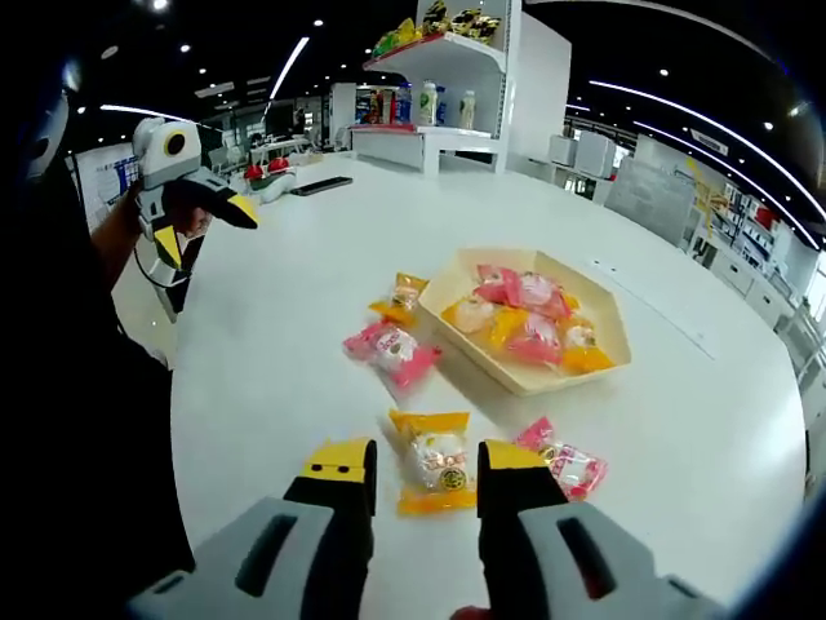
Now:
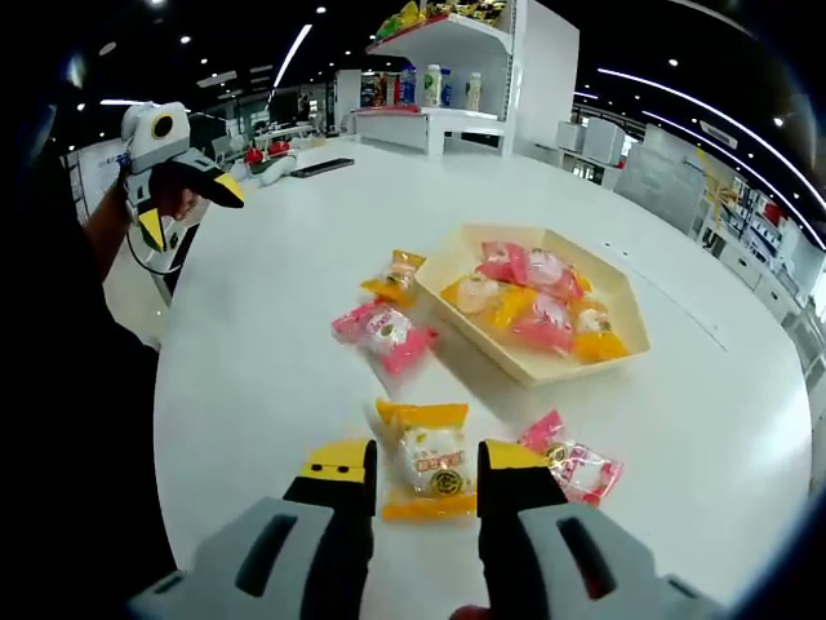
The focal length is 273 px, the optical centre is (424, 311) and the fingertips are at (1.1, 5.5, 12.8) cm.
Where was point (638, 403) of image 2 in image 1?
[622, 409]
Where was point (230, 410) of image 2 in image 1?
[245, 421]
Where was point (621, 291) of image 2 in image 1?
[607, 308]
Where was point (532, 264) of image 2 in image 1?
[524, 286]
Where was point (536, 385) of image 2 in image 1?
[528, 395]
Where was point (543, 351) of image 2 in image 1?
[534, 366]
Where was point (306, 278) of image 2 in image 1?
[314, 298]
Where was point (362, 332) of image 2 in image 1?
[372, 350]
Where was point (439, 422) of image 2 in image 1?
[445, 428]
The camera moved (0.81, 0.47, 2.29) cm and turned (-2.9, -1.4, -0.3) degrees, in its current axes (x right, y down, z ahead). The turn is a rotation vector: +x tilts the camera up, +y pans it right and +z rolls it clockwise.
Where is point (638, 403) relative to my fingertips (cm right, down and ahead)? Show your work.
In image 1: (622, 409)
Lens distortion: too large to triangulate
Depth by eye ≈ 15.4 cm
Right of the camera ≈ 16.6 cm
Down from the camera ≈ 7.2 cm
Offset = (right, down, depth) - fingertips = (16.6, 7.2, 15.4) - (1.1, 5.5, 12.8) = (15.5, 1.7, 2.6) cm
Is that point where the fingertips would close? no
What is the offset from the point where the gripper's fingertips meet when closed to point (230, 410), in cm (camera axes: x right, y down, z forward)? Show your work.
In image 1: (245, 421)
Lens distortion: too large to triangulate
Depth by eye ≈ 14.1 cm
Right of the camera ≈ -13.1 cm
Down from the camera ≈ 6.7 cm
Offset = (right, down, depth) - fingertips = (-13.1, 6.7, 14.1) - (1.1, 5.5, 12.8) = (-14.2, 1.2, 1.3) cm
Is that point where the fingertips would close? no
